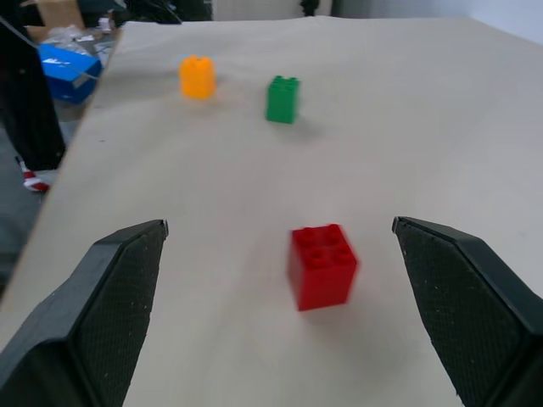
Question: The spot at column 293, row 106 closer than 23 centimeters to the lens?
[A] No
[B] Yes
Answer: A

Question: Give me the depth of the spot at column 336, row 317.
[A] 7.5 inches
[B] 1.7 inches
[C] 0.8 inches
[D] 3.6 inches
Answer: A

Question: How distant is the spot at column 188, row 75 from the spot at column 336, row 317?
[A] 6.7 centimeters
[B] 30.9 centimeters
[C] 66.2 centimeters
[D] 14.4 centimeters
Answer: B

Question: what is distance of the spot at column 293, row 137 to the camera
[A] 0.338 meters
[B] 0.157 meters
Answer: A

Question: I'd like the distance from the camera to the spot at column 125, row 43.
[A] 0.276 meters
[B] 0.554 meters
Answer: B

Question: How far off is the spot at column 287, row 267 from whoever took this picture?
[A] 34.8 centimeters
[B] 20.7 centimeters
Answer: B

